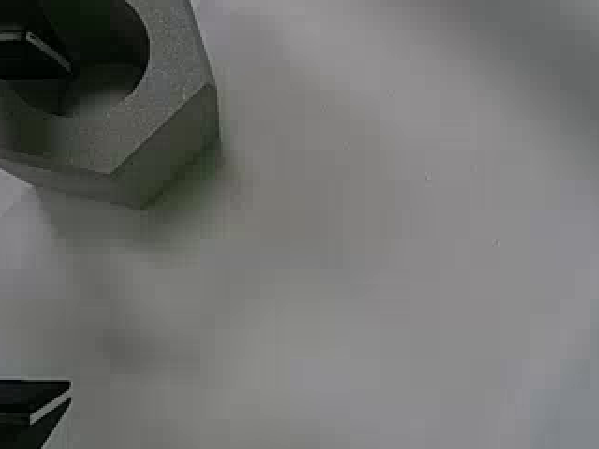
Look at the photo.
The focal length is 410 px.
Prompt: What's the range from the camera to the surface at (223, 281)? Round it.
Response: 19 centimetres

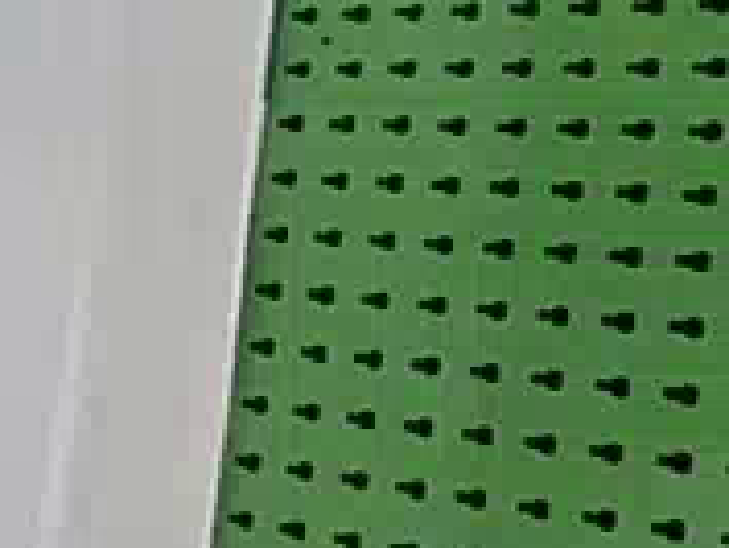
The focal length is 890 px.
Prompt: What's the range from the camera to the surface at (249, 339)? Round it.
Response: 66 centimetres

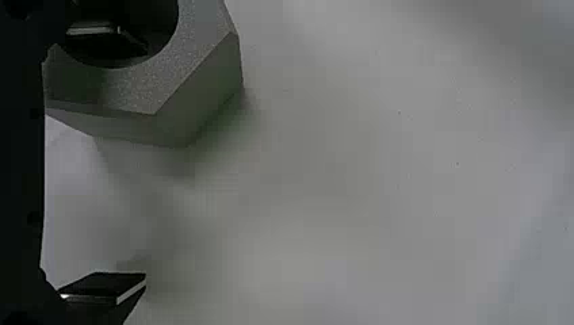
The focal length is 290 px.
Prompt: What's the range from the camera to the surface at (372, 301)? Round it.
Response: 16 centimetres

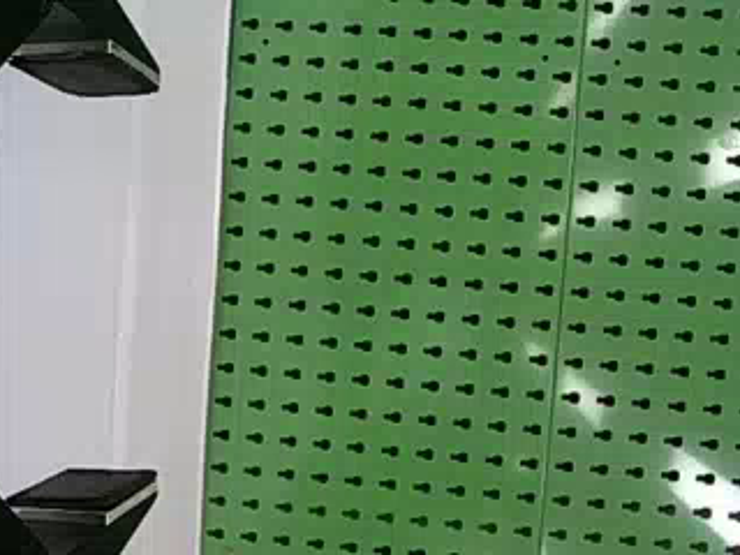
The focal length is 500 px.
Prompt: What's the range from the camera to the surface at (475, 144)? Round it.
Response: 58 centimetres

